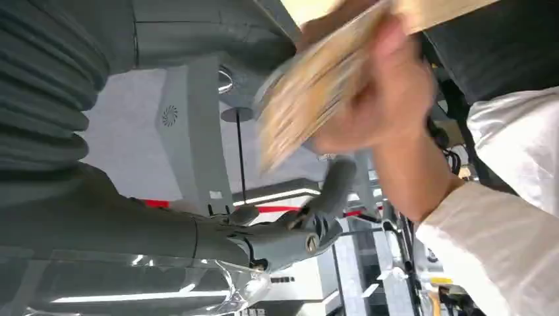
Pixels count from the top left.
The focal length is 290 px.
[request] The surface at column 112, row 85 — depth? Roughly is fine. Tell me briefly.
[reply] Somewhere near 1.7 m.
[request] Tell me if the surface at column 436, row 278 is beyond 3 m from the camera.
[reply] No.
[request] Compute the depth of the surface at column 427, row 285 in camera coordinates. Roughly is fine. Tell me briefly.
[reply] Somewhere near 1.4 m.
[request] Between the surface at column 112, row 85 and the surface at column 427, row 285, how far is it? Roughly is fine. Tell me briefly.
[reply] ~2.1 m
